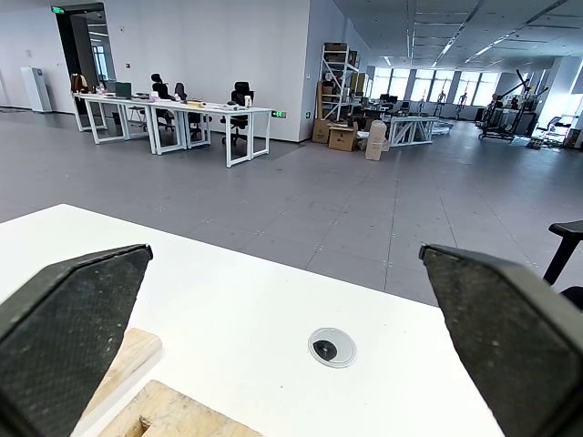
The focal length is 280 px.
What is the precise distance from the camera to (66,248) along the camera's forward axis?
1.561 ft

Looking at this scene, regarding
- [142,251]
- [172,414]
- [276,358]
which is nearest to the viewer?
[142,251]

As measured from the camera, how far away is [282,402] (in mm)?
266

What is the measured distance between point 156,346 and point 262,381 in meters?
0.123

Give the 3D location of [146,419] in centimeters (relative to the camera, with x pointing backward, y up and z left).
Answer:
(-22.3, -14.8, 11.4)

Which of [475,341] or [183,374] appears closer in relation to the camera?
[475,341]

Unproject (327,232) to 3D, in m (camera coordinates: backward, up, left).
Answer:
(-2.063, 0.023, -0.295)

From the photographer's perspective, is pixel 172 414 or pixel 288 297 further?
pixel 288 297

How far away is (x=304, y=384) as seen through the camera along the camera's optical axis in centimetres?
28.4

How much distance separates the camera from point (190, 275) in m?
0.431

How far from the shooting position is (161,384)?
249 millimetres

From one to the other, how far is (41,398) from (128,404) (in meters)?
0.229

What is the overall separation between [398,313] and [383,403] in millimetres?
137

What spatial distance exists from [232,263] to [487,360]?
16.69 inches

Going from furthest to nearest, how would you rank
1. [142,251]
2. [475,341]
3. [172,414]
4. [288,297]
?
1. [288,297]
2. [172,414]
3. [142,251]
4. [475,341]

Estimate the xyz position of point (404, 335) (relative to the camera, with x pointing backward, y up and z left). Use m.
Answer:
(-0.347, -0.125, -0.146)

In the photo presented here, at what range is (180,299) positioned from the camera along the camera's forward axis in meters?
0.382

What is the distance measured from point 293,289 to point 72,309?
1.191 feet

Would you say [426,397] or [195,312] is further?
[195,312]

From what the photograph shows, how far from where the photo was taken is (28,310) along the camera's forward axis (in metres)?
0.052

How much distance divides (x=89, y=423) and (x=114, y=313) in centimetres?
24.9

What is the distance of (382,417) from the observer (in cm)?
25.9

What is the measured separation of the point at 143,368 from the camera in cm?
29.0
